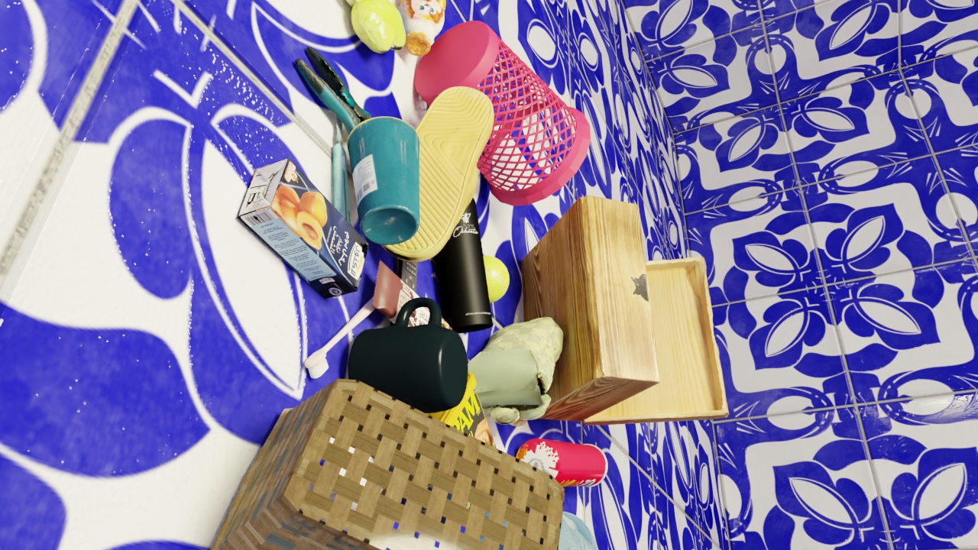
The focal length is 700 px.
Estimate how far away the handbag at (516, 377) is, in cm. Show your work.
Edge pixels: (516, 323), (516, 425)
True size across the line of sight ≈ 13.8 cm
Apparent size = 425 - 323 = 102 px
Distance from the camera = focal length · true size / apparent size = 700 · 13.8 / 102 = 94.7 cm
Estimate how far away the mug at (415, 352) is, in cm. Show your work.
Edge pixels: (347, 363), (468, 362)
True size across the line of sight ≈ 12.0 cm
Apparent size = √((468 - 347)² + (363 - 362)²) = 121 px
Distance from the camera = focal length · true size / apparent size = 700 · 12.0 / 121 = 69.4 cm
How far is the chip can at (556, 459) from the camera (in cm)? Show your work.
Edge pixels: (516, 457), (607, 468)
True size across the line of sight ≈ 14.1 cm
Apparent size = √((607 - 516)² + (468 - 457)²) = 92 px
Distance from the camera = focal length · true size / apparent size = 700 · 14.1 / 92 = 107.3 cm
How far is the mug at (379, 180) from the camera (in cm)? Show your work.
Edge pixels: (383, 116), (383, 245)
True size across the line of sight ≈ 13.2 cm
Apparent size = 245 - 116 = 129 px
Distance from the camera = focal length · true size / apparent size = 700 · 13.2 / 129 = 71.6 cm
